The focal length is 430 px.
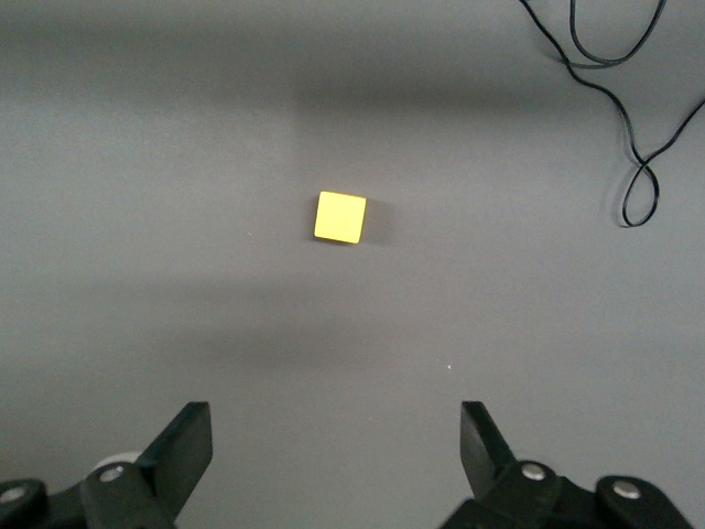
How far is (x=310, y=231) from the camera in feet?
1.709

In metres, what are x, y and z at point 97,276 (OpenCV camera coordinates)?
(-0.332, 0.013, 0.544)

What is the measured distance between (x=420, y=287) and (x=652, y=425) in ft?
1.169

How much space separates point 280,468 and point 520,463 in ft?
1.794

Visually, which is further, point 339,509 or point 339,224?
point 339,509

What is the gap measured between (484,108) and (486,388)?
34.5 centimetres

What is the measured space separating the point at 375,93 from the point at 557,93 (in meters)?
0.207

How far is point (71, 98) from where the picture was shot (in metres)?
0.505

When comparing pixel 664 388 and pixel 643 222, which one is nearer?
pixel 643 222

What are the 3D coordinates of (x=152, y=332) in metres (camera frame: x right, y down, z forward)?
(-0.265, 0.086, 0.554)

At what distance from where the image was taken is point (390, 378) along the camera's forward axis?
552mm

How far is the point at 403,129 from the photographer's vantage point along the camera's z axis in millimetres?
494

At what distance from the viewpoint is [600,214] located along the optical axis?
1.644 ft

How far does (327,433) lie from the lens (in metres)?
0.571

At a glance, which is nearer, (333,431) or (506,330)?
(506,330)

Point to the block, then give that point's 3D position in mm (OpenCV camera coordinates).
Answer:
[340, 216], at (-16, -54, 467)

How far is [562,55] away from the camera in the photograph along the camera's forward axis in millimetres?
470

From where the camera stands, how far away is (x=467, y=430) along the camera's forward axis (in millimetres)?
138
